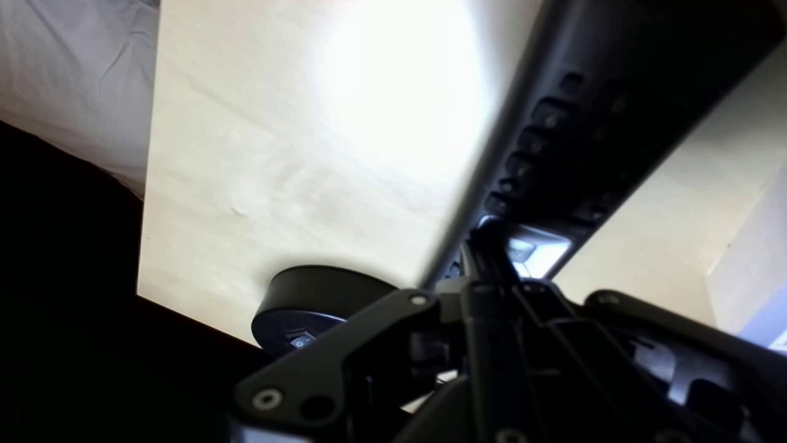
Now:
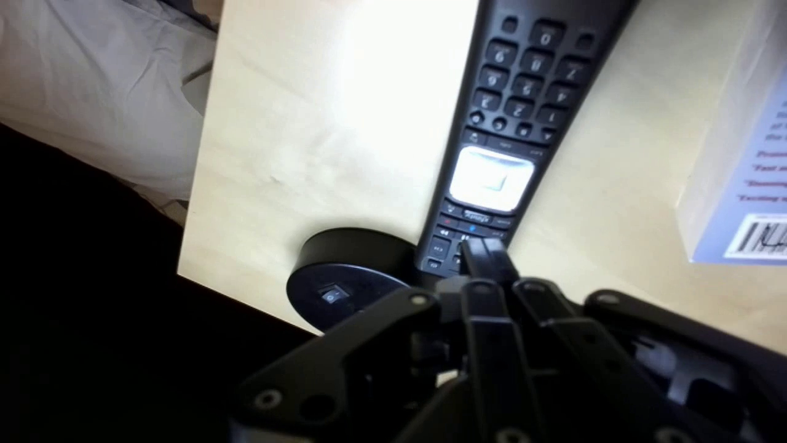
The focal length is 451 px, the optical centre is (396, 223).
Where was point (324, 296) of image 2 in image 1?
[293, 342]
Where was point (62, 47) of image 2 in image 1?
[27, 26]
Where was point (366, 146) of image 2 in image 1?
[342, 185]
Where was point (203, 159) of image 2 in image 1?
[153, 185]
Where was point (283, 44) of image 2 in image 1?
[237, 66]
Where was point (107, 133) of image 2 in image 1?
[80, 119]
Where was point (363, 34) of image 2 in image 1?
[335, 61]
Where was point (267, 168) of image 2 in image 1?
[227, 200]
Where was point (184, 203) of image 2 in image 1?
hidden
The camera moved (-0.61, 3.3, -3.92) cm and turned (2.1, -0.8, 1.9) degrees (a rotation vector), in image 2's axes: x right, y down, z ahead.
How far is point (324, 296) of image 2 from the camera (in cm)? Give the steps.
Match in image 1: (293, 342)
Lens distortion: small
With the camera's turn undone = (293, 342) rotated by (-2.1, 0.8, -1.9) degrees = (303, 363)
Parallax in y = 363 - 296 = 67 px
Pixels from centre = 363 - 223 = 140 px
Depth = (focal length * move down - pixels from centre * move ahead) / parallax = (451 * 3.3 - 140 * (-3.92)) / 67 = (1488.3 - (-548.8)) / 67 = 2037.1 / 67 = 30.4 cm
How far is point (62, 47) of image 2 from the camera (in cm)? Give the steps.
Match in image 1: (27, 26)
Lens distortion: small
With the camera's turn undone = (27, 26) rotated by (-2.1, 0.8, -1.9) degrees = (37, 59)
Parallax in x = 37 - 62 = -25 px
Pixels from centre = 37 - 396 = -359 px
Depth = (focal length * move right - pixels from centre * move ahead) / parallax = (451 * (-0.61) - (-359) * (-3.92)) / (-25) = (-275.11 - 1407.28) / (-25) = -1682.39 / (-25) = 67.3 cm
